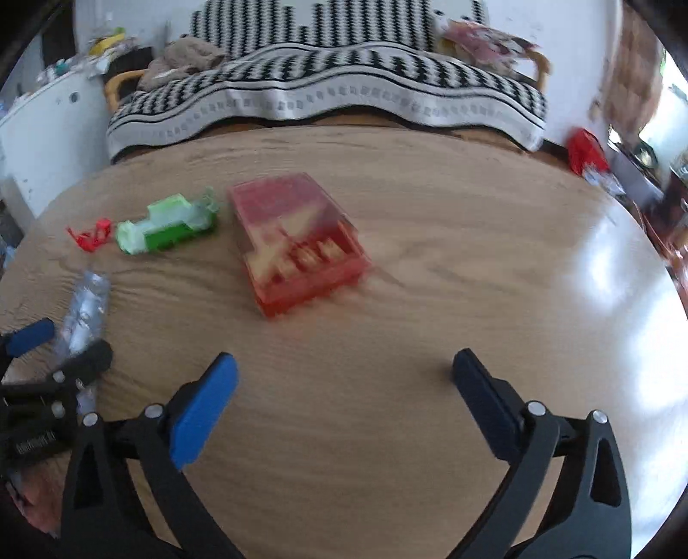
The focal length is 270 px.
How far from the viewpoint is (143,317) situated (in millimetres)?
131

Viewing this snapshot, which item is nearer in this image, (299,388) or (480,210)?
(299,388)

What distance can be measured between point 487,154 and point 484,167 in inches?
1.63

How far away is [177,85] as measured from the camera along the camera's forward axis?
1.915ft

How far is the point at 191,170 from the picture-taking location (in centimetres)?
23.1

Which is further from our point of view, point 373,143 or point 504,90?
point 504,90

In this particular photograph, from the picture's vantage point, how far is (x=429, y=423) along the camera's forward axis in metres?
0.101

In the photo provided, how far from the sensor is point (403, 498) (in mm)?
81

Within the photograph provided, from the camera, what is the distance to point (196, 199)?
7.76 inches

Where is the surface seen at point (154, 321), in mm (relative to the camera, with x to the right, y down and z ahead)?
(-117, 24, 129)

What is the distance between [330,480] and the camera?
8.7 cm

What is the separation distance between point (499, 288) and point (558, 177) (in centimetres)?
24.8

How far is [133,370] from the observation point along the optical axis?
110 mm

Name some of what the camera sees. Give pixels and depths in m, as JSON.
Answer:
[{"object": "red box", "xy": [297, 240], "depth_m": 0.130}]

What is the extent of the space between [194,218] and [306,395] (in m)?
0.136

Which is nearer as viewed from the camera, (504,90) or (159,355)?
(159,355)

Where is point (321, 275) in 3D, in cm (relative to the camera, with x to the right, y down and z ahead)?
(-1.1, -0.3, 12.1)

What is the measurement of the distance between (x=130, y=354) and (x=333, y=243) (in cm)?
14.0
